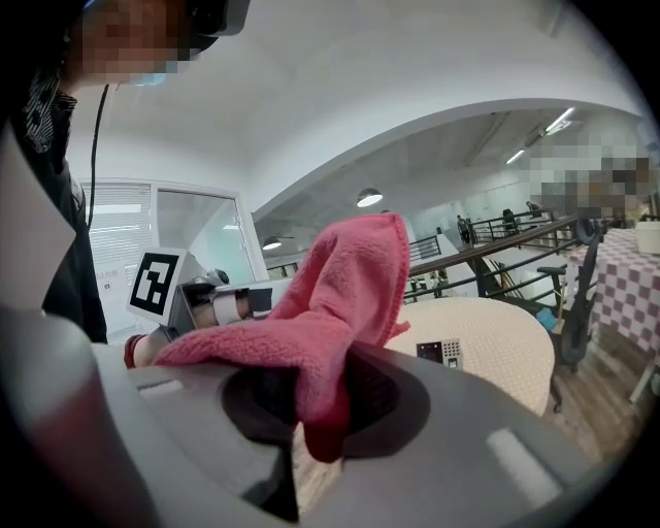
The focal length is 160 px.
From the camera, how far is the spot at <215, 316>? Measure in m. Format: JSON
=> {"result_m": 0.12}
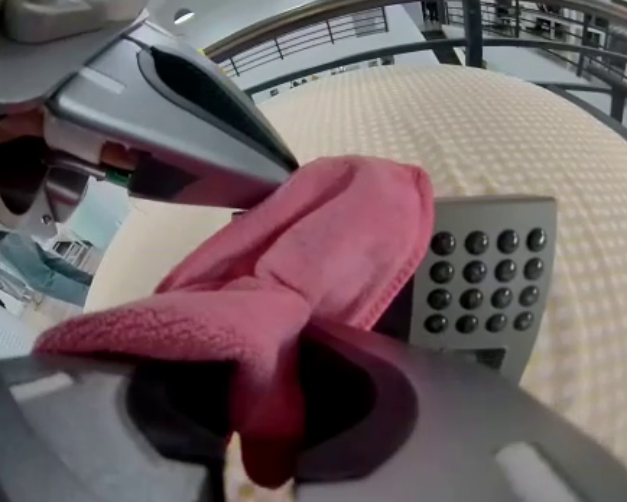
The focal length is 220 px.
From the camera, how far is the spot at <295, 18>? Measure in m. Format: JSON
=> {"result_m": 0.47}
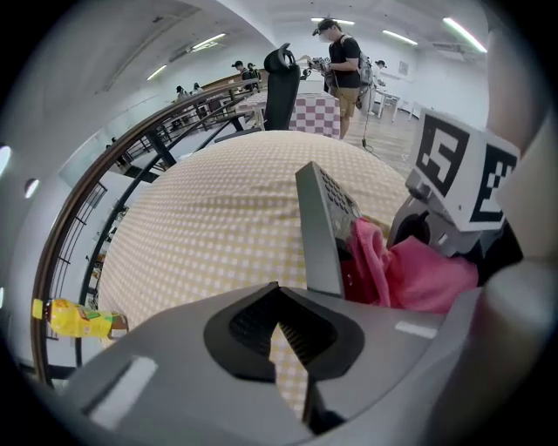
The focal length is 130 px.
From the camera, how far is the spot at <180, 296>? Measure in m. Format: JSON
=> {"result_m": 0.19}
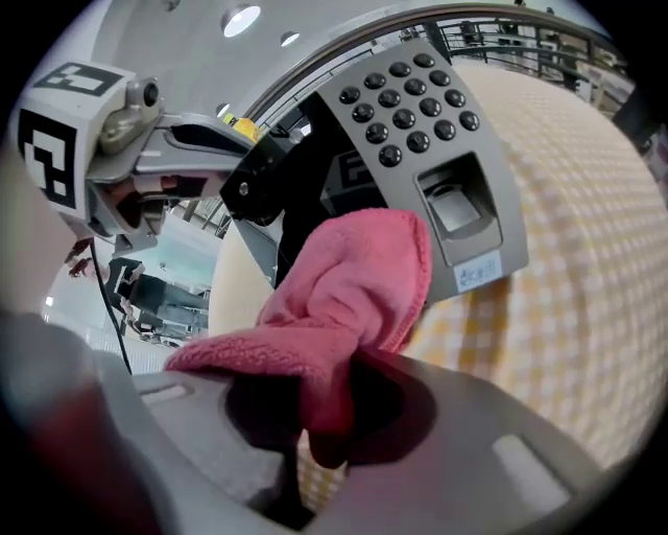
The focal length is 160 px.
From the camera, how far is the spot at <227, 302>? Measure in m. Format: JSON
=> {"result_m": 0.37}
